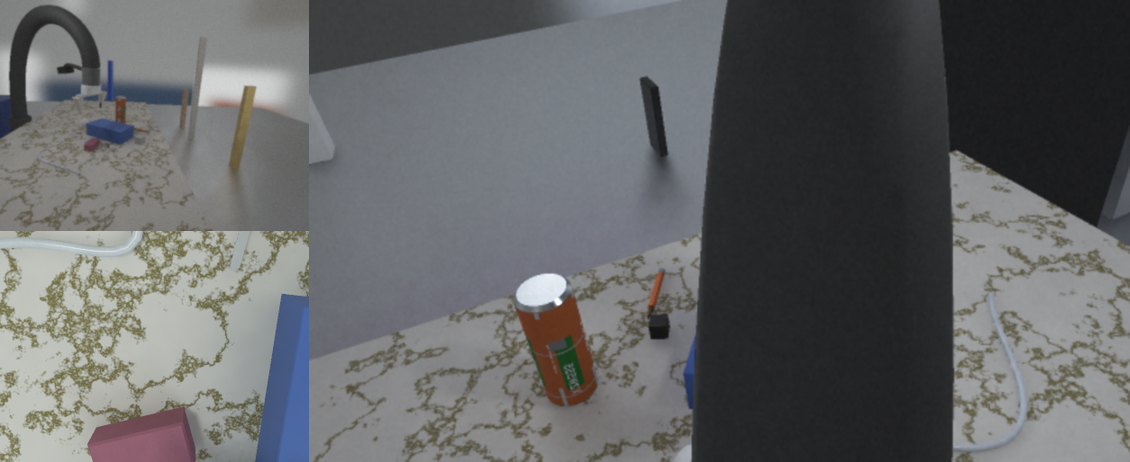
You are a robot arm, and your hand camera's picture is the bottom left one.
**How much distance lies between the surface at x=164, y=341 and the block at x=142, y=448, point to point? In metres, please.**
Approx. 0.066 m.

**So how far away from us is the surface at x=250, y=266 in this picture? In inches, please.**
Approx. 9.3 in.

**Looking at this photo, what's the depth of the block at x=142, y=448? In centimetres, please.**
Approx. 24.7 cm.

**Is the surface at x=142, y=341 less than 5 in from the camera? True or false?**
False.

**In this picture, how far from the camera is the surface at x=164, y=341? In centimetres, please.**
Approx. 25.5 cm.

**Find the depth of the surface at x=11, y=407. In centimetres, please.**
Approx. 27.7 cm.

